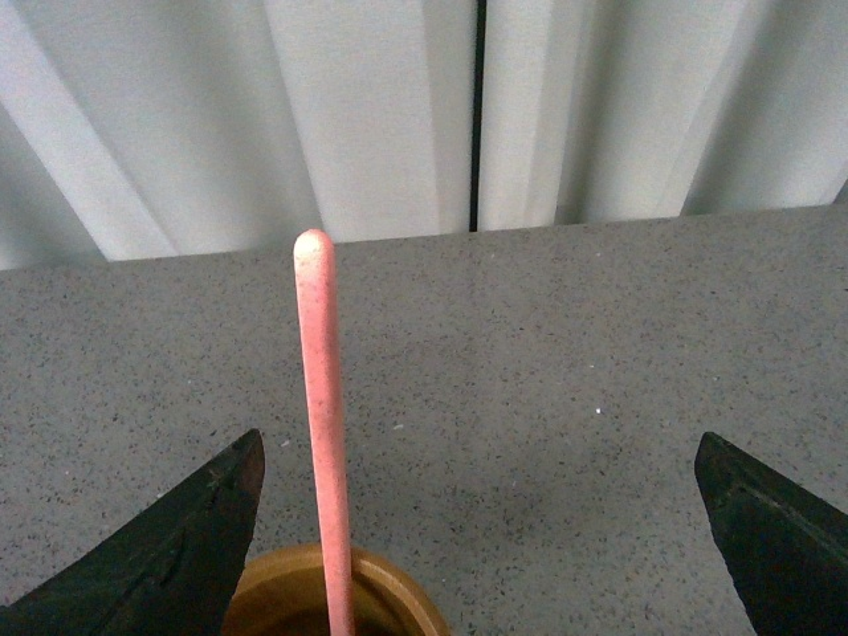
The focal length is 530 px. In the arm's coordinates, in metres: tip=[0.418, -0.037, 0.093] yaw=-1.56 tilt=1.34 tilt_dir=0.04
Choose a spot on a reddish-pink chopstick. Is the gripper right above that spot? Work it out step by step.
Reddish-pink chopstick: at (321, 412)
Going straight down, the gripper lands: below the picture
Error right in the picture ≈ -0.030 m
Error up in the picture ≈ 0.010 m
Picture right, in the arm's axes = (cos(yaw), sin(yaw)) = (cos(-1.56), sin(-1.56)) = (0.011, -1.000)
Picture up, in the arm's axes = (-sin(yaw), cos(yaw)) = (1.000, 0.011)
Move = error right × picture right + error up × picture up = -0.030 × (0.011, -1.000) + 0.010 × (1.000, 0.011) = (0.010, 0.030) m
New position = tip + move = (0.418, -0.037) + (0.010, 0.030) = (0.428, -0.007) m
Distance to move = √(0.010² + 0.030²) = 0.032 m
Lined up (within 0.02 m)? 0.032 ≥ 0.02, so no
